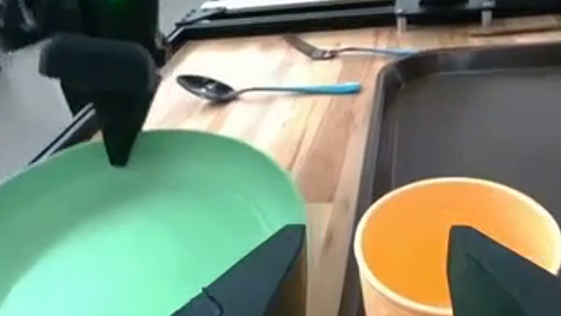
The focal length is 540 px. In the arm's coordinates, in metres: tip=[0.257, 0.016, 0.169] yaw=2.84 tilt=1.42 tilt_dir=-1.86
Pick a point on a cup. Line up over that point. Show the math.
Cup: pixel (404, 224)
Where the gripper would land: below the image
Error right in the image: about 0.011 m
Error up in the image: about 0.129 m
Image right, in the arm's axes = (cos(yaw), sin(yaw)) = (cos(2.84), sin(2.84)) = (-0.955, 0.297)
Image up, in the arm's axes = (-sin(yaw), cos(yaw)) = (-0.297, -0.955)
Move = error right * image right + error up * image up = 0.011 * (-0.955, 0.297) + 0.129 * (-0.297, -0.955) = (-0.049, -0.120) m
New position = tip + move = (0.257, 0.016) + (-0.049, -0.120) = (0.208, -0.104) m
Distance to move = sqrt((-0.049)^2 + (-0.120)^2) = 0.130 m
Lined up to begin with (within 0.02 m)? 0.130 >= 0.02, so no
